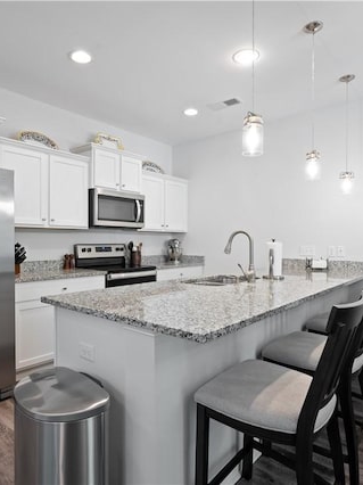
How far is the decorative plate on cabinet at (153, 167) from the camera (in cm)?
485.2
